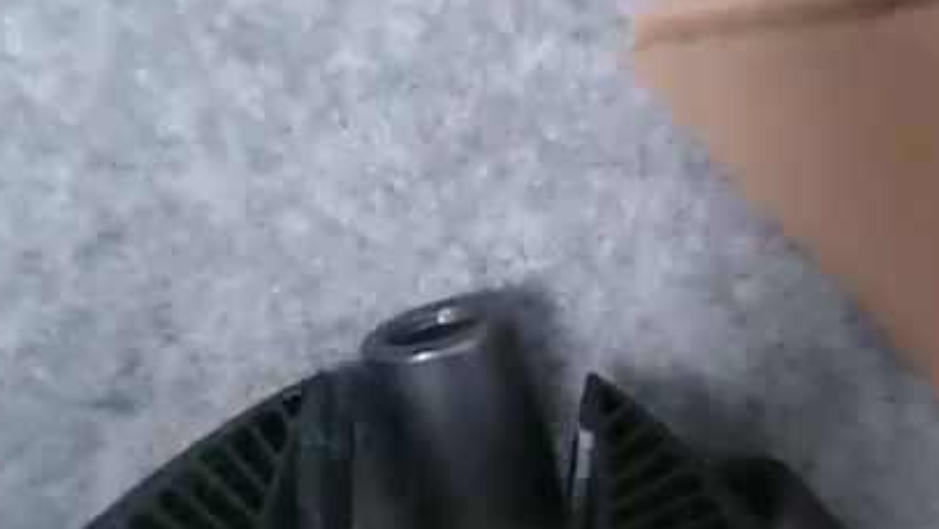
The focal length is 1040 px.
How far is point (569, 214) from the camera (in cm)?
12.6
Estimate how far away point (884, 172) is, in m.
0.088
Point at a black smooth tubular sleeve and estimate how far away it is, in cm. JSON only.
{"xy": [471, 493], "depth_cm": 11.3}
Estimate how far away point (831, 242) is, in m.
0.118
